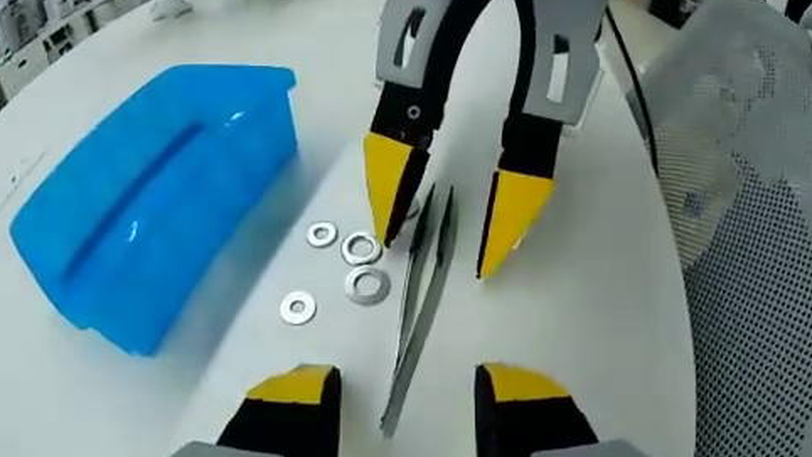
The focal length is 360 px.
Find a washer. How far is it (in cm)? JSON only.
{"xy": [366, 272], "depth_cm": 15.6}
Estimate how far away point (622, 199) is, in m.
0.187
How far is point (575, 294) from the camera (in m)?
0.148
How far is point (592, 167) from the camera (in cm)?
20.7
